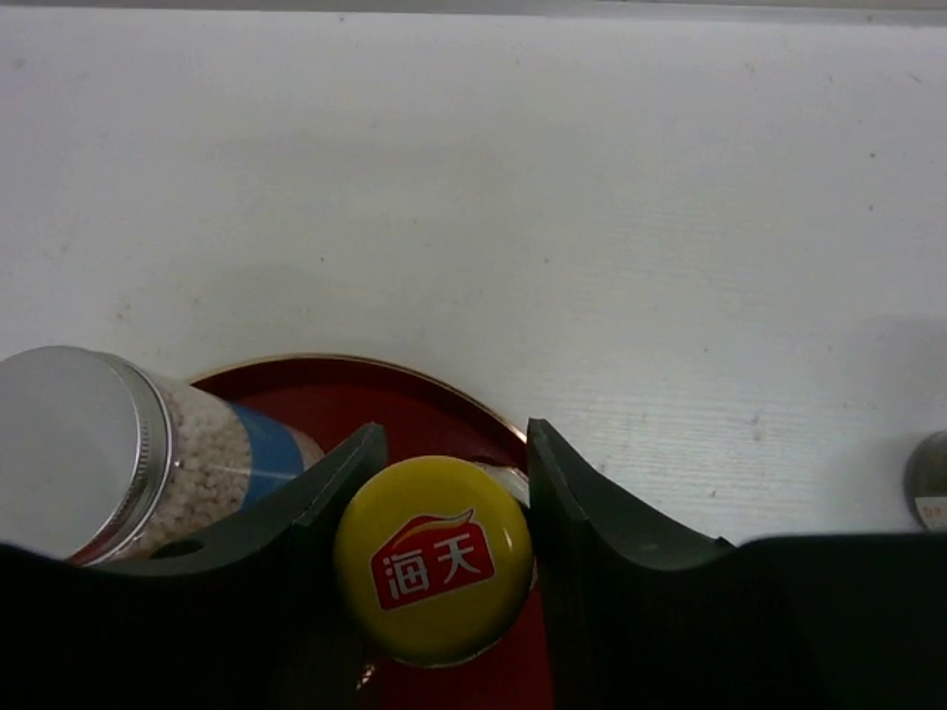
So how far away from us is the red tray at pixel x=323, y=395 in this picture (millimeters)? 297 mm
Can you confirm the red tray lies to the right of the end effector? no
